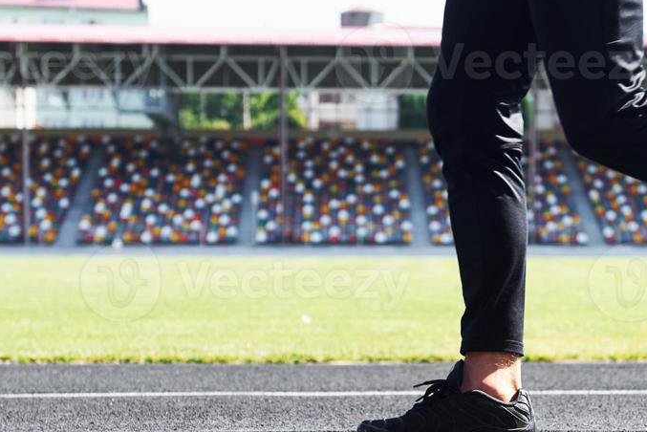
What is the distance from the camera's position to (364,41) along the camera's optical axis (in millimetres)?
32245

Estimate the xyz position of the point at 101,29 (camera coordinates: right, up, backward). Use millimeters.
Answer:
(-6033, 5089, -33712)

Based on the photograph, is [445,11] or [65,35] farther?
[65,35]

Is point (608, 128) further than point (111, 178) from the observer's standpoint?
No

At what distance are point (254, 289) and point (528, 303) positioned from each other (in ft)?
14.0

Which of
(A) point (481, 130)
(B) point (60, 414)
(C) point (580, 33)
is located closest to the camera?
(C) point (580, 33)

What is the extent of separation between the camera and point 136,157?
37.3m

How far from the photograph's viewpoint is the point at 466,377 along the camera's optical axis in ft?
8.38

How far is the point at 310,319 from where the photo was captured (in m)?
9.39

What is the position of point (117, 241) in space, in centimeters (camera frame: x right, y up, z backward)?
(-553, -71, -3254)

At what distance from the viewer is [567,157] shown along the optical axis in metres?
38.0

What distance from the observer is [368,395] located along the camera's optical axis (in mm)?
3961

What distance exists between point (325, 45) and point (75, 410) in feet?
94.4

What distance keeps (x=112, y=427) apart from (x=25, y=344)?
3.91m

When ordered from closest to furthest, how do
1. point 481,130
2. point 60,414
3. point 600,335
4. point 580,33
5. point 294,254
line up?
1. point 580,33
2. point 481,130
3. point 60,414
4. point 600,335
5. point 294,254

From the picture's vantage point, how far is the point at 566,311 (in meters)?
10.7

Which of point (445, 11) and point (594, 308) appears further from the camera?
point (594, 308)

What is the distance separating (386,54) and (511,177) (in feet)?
101

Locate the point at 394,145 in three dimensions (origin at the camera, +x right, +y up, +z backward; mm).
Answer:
(2283, 2246, -38109)

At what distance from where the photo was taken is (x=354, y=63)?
118 ft

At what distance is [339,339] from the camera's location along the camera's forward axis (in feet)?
24.0

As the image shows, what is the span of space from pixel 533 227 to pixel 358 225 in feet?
16.3

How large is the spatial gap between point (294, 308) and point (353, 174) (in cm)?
2554
